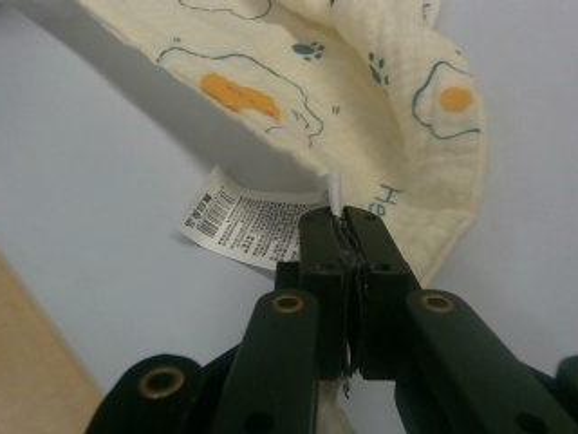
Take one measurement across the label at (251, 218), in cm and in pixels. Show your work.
Real size ≈ 2.8 cm
Edges: (240, 260), (259, 192)
Size in pixels = √((259 − 240)² + (260 − 192)²) = 71 px
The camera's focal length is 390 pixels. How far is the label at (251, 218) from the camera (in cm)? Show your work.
Depth = focal length × real size / size in pixels = 390 × 2.8 / 71 = 15.4 cm
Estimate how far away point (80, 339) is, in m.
0.138
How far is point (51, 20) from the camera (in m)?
0.229
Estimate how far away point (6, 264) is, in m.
0.154
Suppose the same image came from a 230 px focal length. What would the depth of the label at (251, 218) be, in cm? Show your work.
Depth = focal length × real size / size in pixels = 230 × 2.8 / 71 = 9.1 cm
